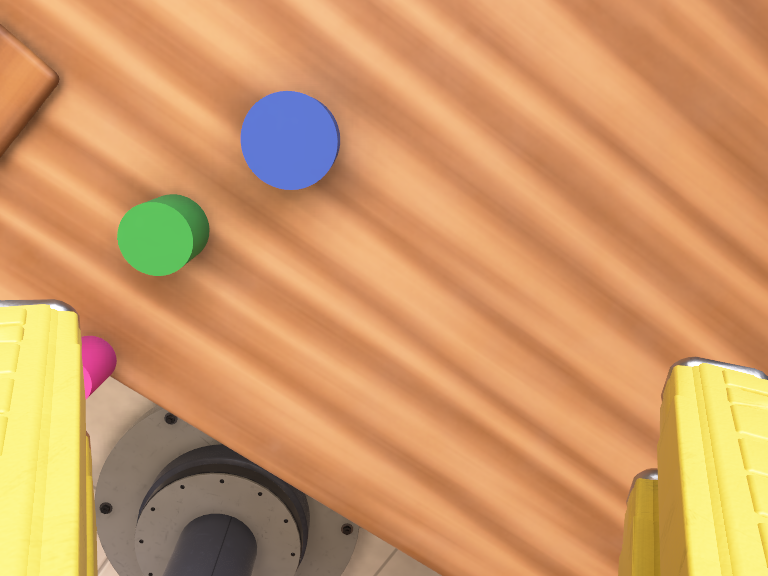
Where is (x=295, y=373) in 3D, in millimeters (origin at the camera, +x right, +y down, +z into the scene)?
(-67, 65, 485)

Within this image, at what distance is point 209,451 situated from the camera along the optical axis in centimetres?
124.5

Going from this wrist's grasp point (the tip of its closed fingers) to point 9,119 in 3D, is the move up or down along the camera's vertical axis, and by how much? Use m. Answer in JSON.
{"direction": "up", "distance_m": 0.139}

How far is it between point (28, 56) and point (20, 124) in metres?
0.044

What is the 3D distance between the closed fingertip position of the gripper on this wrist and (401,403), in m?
0.355

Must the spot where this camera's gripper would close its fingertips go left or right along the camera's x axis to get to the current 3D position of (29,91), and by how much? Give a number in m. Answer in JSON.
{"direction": "left", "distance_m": 0.229}

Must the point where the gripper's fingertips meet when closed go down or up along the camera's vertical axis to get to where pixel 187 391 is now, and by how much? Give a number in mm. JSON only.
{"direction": "down", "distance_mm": 51}

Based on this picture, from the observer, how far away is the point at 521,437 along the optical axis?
504mm

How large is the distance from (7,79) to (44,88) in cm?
2.3

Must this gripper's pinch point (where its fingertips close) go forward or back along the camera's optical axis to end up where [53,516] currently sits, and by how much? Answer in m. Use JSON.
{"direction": "back", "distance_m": 0.065}

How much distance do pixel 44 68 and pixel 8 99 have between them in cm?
3.2

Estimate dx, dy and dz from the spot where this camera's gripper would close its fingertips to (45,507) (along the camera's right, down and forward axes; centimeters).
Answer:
(-4.0, -0.1, -6.4)

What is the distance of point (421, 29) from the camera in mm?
426

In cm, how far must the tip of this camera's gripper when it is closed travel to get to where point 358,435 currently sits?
36.6

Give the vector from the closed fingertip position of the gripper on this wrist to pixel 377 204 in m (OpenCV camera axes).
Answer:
(-0.002, -0.087, 0.311)

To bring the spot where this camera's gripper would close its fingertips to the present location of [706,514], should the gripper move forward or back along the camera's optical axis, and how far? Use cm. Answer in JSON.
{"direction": "back", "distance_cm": 5.2}

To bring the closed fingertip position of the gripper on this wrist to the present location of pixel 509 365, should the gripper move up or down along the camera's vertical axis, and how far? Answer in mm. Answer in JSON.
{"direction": "down", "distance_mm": 31}

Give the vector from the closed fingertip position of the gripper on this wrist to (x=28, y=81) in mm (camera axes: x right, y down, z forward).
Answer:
(-229, -162, 272)

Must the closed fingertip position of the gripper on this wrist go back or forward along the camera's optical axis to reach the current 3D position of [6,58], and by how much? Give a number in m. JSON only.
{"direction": "forward", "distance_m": 0.268}

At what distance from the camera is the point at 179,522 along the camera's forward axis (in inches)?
47.45
